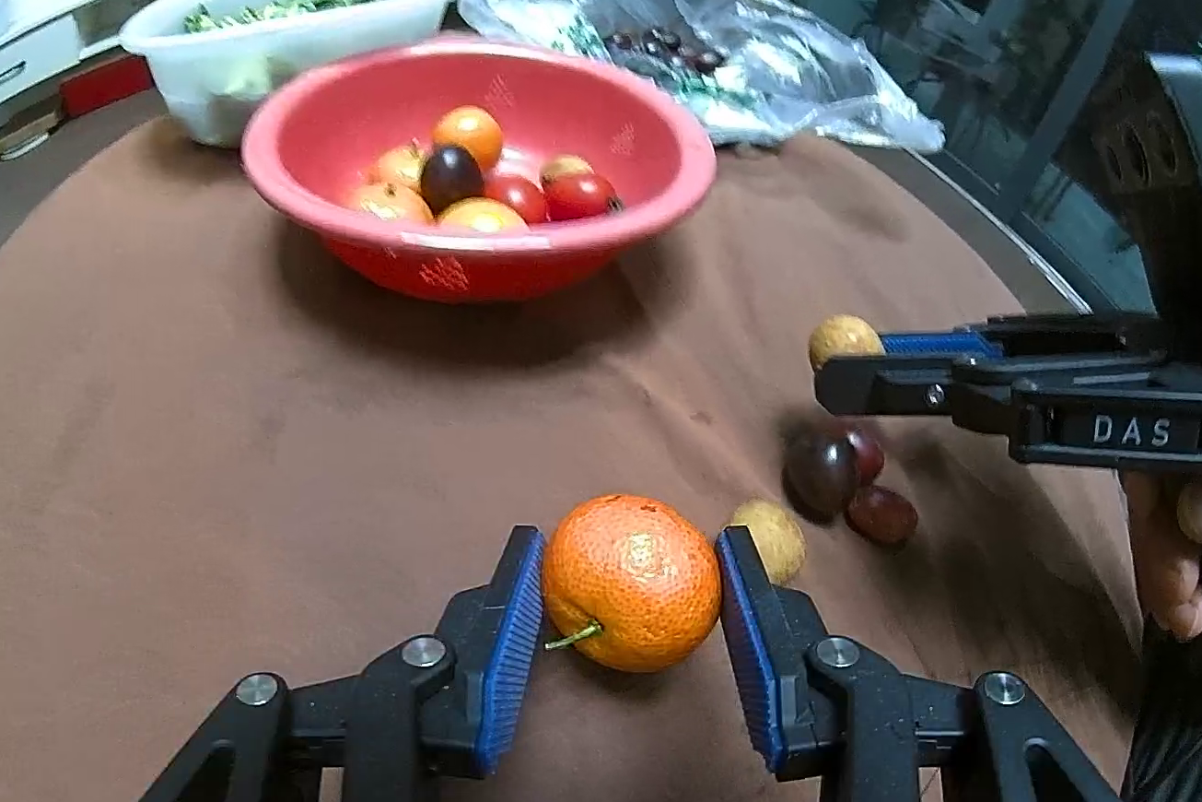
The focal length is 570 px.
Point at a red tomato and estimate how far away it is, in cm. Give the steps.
Pixel: (577, 197)
Edge pixels: (548, 202), (613, 187)
Span in pixels = sqrt((613 - 548)^2 + (202 - 187)^2) = 67 px
Actual span ≈ 2.9 cm
Depth = focal length * actual span / span in pixels = 570 * 2.9 / 67 = 24.7 cm
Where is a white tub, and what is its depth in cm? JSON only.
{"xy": [214, 80], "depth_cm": 19.8}
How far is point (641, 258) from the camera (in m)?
0.257
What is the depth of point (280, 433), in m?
0.160
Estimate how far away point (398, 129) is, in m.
0.253
